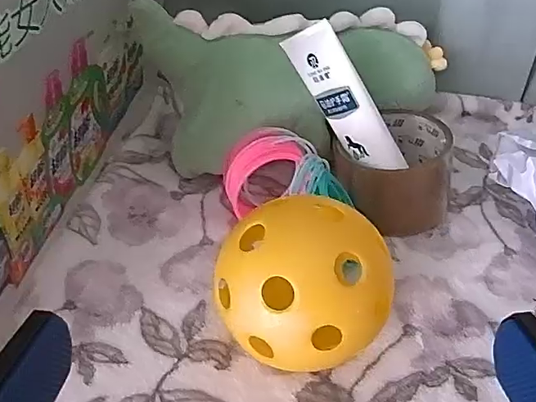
Considering only the image's vertical axis, the way the yellow ball lies from the green plush dinosaur is down.
toward the yellow ball, the camera-relative depth direction for the green plush dinosaur: closer
